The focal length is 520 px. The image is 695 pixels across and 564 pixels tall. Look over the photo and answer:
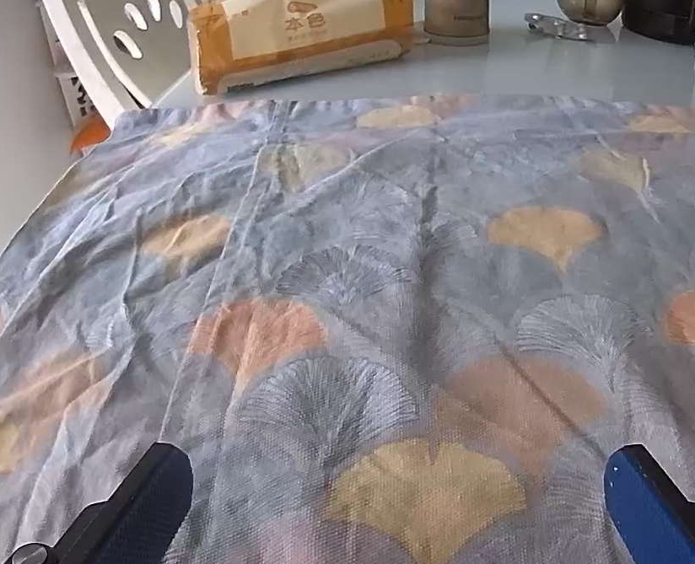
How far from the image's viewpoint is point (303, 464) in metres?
0.151

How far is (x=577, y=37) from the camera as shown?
19.95 inches

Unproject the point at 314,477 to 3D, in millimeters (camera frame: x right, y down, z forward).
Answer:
(-11, 58, 148)

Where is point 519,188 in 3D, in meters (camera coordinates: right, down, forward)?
(0.090, -0.050, 0.261)

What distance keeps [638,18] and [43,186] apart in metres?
1.139

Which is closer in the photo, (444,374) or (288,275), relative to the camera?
(444,374)

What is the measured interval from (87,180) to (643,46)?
59.8cm

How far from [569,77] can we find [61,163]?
105.4cm

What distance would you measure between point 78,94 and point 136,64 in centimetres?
55.7

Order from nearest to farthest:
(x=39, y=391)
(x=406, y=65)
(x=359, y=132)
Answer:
1. (x=39, y=391)
2. (x=359, y=132)
3. (x=406, y=65)

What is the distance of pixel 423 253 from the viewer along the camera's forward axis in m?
0.225

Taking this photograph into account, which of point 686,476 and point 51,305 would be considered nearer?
point 686,476

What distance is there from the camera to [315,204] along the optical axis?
26.2 centimetres

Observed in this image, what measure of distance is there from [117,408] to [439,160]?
0.210 metres

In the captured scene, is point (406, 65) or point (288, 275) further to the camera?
point (406, 65)

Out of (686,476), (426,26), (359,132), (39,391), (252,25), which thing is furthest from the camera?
(426,26)

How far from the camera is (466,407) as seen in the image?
163 millimetres

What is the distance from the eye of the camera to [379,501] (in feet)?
0.461

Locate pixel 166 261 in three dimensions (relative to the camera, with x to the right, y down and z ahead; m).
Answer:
(-0.087, -0.010, 0.239)

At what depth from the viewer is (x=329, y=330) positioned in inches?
7.67

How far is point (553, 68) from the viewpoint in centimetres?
42.0

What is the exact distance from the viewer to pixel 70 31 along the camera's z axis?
0.472 meters

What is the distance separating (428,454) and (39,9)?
1.192 metres
